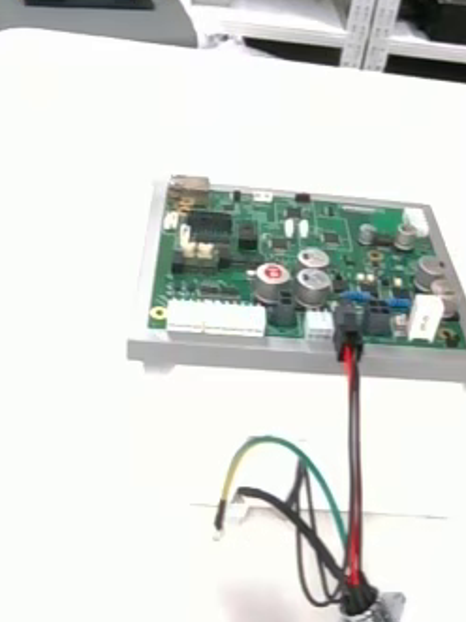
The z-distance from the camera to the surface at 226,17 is 2495 mm.
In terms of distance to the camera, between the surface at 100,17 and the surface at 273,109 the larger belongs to the surface at 100,17.
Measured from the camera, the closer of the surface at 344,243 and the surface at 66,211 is the surface at 344,243.
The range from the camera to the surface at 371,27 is 2544 mm.
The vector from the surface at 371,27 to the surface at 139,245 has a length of 2150 mm.
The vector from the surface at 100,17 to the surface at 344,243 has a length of 1385 mm.
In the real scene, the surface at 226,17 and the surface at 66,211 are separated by 1989 mm, point to point.
